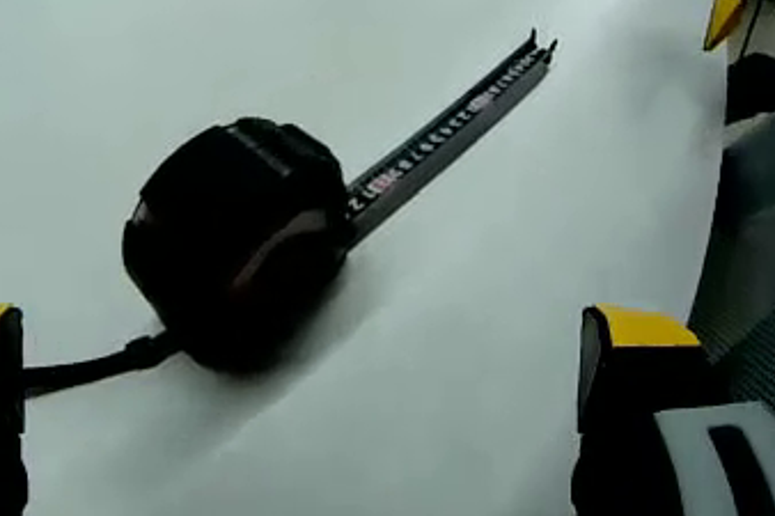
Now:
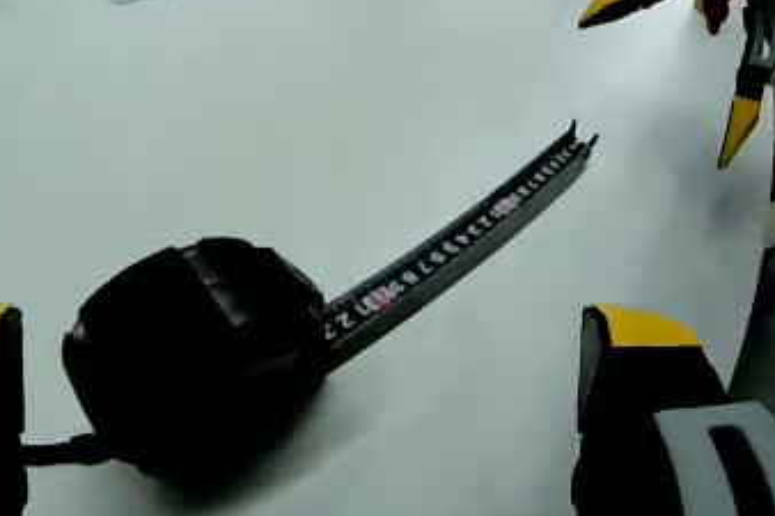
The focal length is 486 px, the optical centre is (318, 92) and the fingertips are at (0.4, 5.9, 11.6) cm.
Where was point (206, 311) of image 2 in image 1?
[256, 169]
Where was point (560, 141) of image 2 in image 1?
[522, 48]
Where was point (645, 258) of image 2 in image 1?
[611, 144]
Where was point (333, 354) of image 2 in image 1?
[352, 229]
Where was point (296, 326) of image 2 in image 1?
[327, 184]
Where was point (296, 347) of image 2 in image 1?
[325, 208]
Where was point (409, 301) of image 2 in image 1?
[407, 185]
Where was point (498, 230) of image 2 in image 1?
[476, 122]
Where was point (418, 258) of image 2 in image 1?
[410, 148]
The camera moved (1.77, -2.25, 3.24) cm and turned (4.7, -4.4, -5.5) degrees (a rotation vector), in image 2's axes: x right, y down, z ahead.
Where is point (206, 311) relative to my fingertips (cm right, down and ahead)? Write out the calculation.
Match in image 1: (256, 169)
Lens distortion: too large to triangulate
Depth: about 11.2 cm
Right of the camera: about -2.8 cm
Down from the camera: about 5.6 cm
Offset = (right, down, depth) - fingertips = (-2.8, 5.6, 11.2) - (0.4, 5.9, 11.6) = (-3.2, -0.3, -0.4) cm
If I closed now, would that point be between the fingertips? maybe
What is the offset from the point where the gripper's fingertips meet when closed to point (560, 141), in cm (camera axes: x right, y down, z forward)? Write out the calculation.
Match in image 1: (522, 48)
Lens distortion: too large to triangulate
Depth: about 30.9 cm
Right of the camera: about 17.0 cm
Down from the camera: about 3.4 cm
Offset = (right, down, depth) - fingertips = (17.0, 3.4, 30.9) - (0.4, 5.9, 11.6) = (16.6, -2.5, 19.3) cm
If I closed now, would that point be between the fingertips? no
